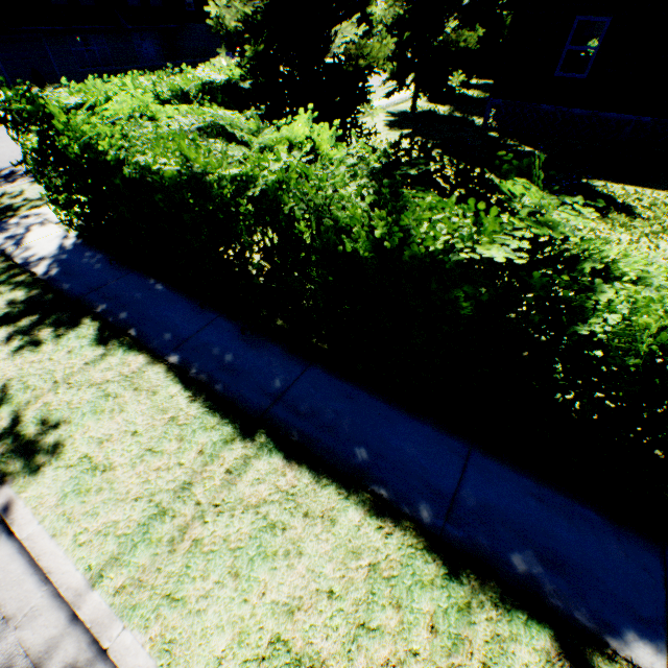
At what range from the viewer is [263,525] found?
3146mm

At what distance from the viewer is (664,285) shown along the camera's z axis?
2951mm

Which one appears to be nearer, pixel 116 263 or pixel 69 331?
pixel 69 331

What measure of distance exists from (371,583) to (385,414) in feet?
5.53

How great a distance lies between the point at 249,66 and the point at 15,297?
24.7ft

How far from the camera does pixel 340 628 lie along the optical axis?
2.63m

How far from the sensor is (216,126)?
16.0 ft

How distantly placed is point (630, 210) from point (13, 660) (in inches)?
511

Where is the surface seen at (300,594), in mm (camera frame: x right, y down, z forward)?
(-282, 2169, 2781)

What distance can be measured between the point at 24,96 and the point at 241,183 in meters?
4.31

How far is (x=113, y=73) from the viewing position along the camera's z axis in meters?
23.7

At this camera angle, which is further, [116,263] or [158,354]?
[116,263]

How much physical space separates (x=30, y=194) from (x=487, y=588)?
1201 centimetres

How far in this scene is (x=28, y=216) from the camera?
759 cm

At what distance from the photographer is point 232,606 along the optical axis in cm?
271

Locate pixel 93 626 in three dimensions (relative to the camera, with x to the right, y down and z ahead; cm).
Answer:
(-188, 229, 262)

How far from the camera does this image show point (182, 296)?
5598mm

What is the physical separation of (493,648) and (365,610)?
99cm

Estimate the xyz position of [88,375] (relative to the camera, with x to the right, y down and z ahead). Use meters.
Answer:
(-3.23, 0.54, 4.38)

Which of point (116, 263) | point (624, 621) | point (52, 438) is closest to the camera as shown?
point (624, 621)

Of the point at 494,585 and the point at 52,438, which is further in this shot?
the point at 52,438

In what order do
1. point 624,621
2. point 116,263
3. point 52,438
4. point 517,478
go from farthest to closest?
point 116,263 > point 52,438 > point 517,478 > point 624,621

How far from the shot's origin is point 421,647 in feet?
8.40
